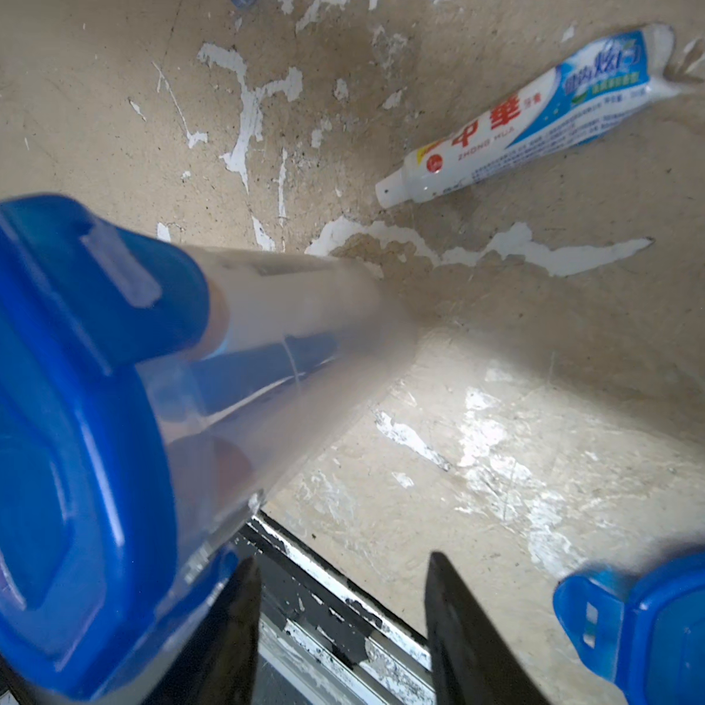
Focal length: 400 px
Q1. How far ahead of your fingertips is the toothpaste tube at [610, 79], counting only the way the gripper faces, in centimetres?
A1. 8.4

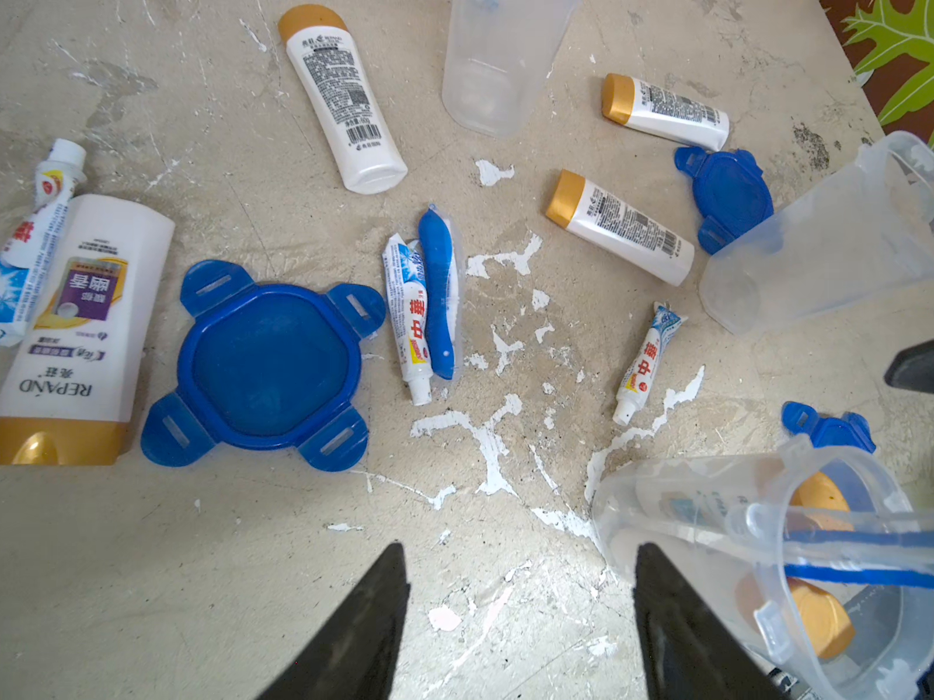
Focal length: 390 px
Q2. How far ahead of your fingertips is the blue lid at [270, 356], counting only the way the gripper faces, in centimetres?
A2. 12.7

